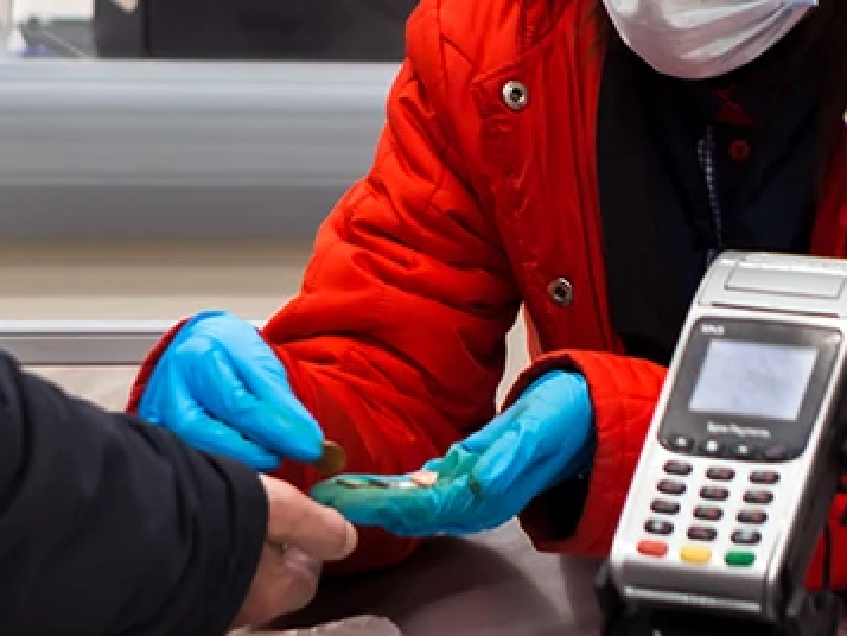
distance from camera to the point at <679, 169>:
204 centimetres
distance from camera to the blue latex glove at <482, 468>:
185 centimetres
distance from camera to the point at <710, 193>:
203 centimetres
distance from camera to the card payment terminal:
156 centimetres
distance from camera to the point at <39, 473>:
156 centimetres
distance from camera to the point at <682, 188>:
204 centimetres
